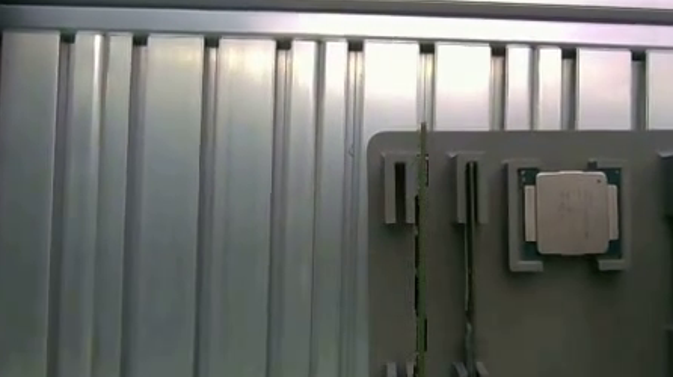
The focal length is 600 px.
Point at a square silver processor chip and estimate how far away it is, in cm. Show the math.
Location: (575, 199)
Edges: (575, 171), (575, 255)
Size in the image = 255 - 171 = 84 px
Actual size: about 4.4 cm
Depth = focal length * actual size / size in the image = 600 * 4.4 / 84 = 31.4 cm
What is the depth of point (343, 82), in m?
0.329
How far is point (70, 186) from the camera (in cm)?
32.2
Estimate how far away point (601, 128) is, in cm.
33.0
